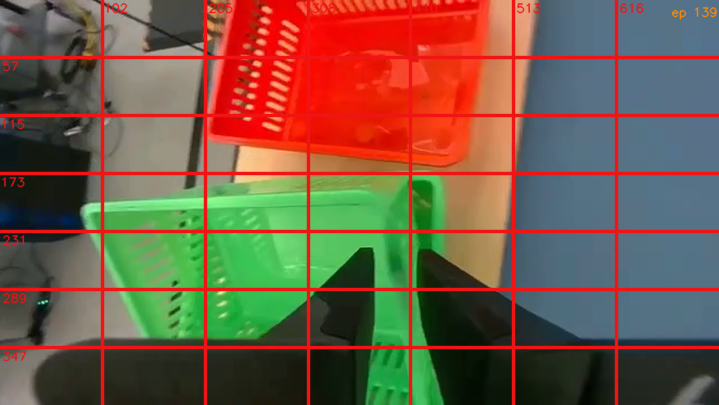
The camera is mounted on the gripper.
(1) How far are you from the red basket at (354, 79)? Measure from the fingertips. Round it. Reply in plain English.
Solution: Around 7 in to the red basket at (354, 79).
